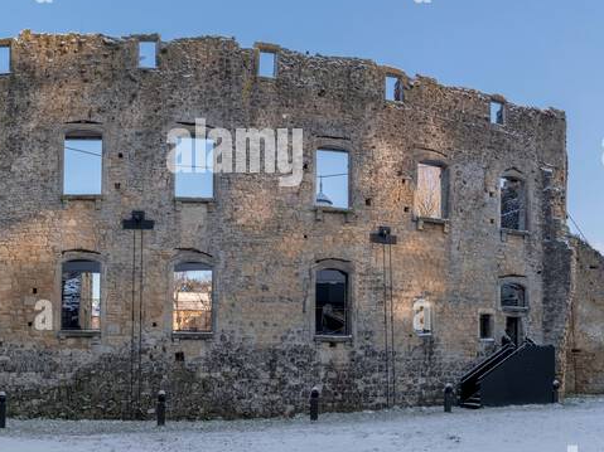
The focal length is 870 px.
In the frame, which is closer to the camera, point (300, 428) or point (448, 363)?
point (300, 428)

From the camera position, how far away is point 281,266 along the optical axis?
76.1 ft

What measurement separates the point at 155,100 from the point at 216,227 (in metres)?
3.69

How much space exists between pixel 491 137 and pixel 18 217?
49.4ft

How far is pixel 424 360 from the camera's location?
25.7 metres

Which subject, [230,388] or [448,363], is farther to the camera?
[448,363]

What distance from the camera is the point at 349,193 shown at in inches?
972

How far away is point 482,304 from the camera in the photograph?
27.6 meters

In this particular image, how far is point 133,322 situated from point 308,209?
5631 mm

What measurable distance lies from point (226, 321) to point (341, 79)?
756cm

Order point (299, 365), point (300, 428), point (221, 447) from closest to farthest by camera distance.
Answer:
point (221, 447), point (300, 428), point (299, 365)

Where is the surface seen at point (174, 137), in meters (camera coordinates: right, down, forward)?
(-3.36, -2.32, 22.55)

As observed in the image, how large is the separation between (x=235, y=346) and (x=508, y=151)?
12.1 meters

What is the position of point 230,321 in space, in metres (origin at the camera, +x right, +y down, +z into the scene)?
(-1.89, 2.49, 22.51)

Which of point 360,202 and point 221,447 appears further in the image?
point 360,202

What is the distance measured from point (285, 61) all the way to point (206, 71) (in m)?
2.35

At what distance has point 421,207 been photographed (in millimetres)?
32025

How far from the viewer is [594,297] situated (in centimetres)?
3127

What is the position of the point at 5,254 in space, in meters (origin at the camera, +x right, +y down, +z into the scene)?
(-7.68, 0.75, 21.96)

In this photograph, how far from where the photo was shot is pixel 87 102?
73.3ft

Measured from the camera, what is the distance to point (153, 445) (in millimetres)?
16241

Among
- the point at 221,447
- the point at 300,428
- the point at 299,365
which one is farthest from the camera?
the point at 299,365

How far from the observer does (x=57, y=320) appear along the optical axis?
21865mm
